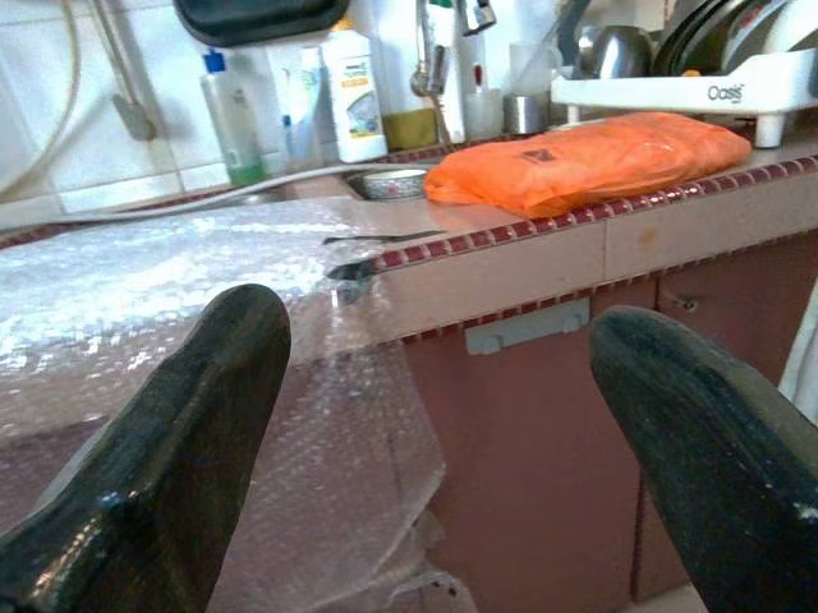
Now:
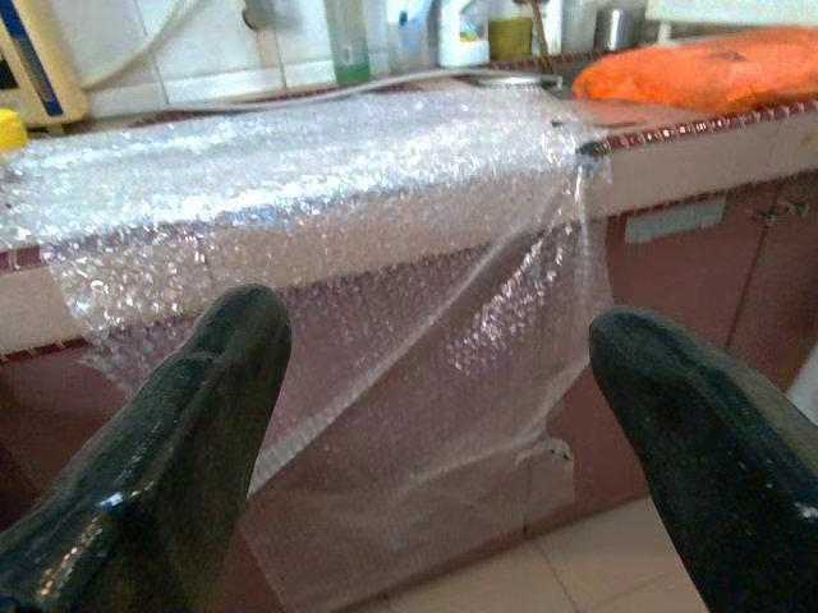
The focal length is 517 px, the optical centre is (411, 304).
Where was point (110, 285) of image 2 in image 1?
out of view
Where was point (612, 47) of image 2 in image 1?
[522, 132]
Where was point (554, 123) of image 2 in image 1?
[327, 241]
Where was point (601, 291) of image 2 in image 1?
[413, 420]
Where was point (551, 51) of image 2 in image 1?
[454, 140]
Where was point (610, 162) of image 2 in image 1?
[381, 283]
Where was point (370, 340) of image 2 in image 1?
hidden
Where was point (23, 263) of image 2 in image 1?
out of view
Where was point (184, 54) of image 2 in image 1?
[76, 167]
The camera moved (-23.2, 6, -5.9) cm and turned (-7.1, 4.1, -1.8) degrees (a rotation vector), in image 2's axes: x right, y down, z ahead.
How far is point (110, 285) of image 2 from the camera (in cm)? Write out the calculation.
Same point in image 1: out of view, so can't triangulate
Estimated depth ≈ 37.9 cm
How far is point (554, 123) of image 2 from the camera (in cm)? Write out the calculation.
Same point in image 1: (327, 241)
Lens distortion: small
Corrected for the turn = (327, 241) rotated by (7.1, -4.1, 1.8) degrees = (289, 170)
Disparity in x = 289 - 554 = -265 px
Pixels from centre = 289 - 411 = -122 px
Depth = (focal length * move right - pixels from centre * move ahead) / disparity = (517 * (-23.2) - (-122) * (-5.9)) / (-265) = (-11994.4 - 719.8) / (-265) = -12714.2 / (-265) = 48.0 cm
